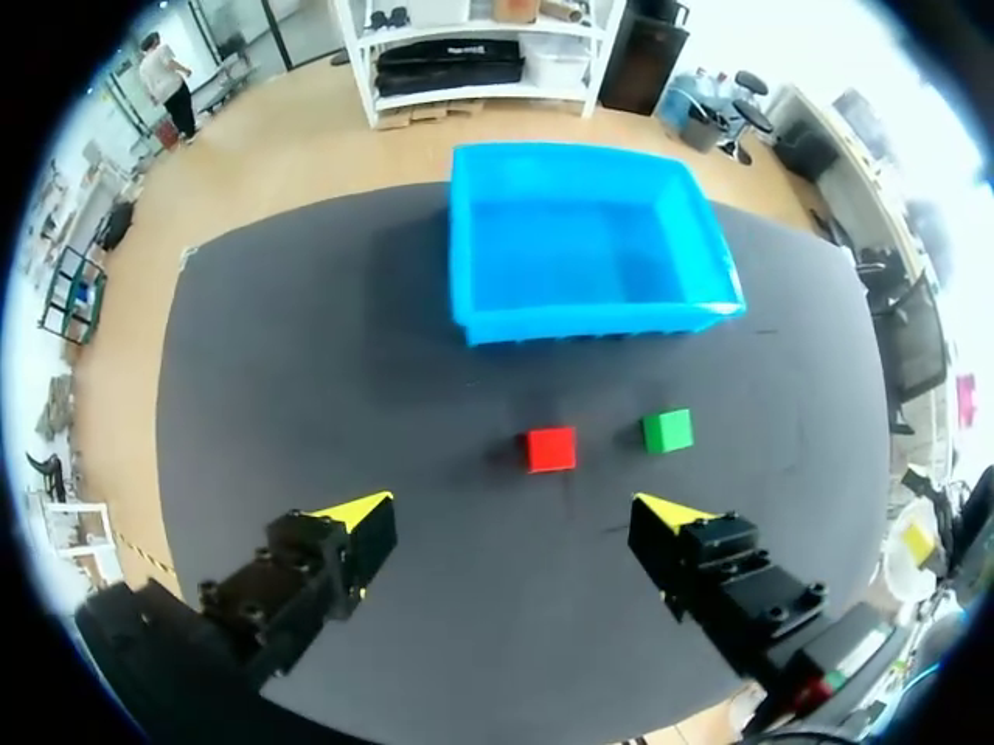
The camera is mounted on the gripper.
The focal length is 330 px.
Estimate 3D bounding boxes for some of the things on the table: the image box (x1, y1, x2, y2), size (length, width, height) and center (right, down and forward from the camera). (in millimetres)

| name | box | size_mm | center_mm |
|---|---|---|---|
| green cube | [643, 408, 694, 453] | [34, 31, 29] | [137, 48, 238] |
| blue plastic bin | [450, 143, 746, 345] | [232, 173, 74] | [82, -114, 251] |

